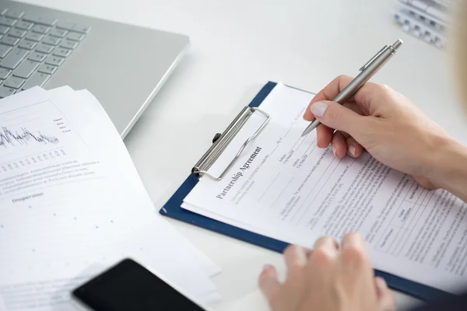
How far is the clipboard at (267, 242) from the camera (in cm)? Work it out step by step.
Edges: (268, 81), (444, 296)
Real size ≈ 36.3 cm
Size in pixels = sqrt((444 - 268)^2 + (296 - 81)^2) = 278 px
Focal length ≈ 560 px
Distance = focal length * real size / size in pixels = 560 * 36.3 / 278 = 73.1 cm
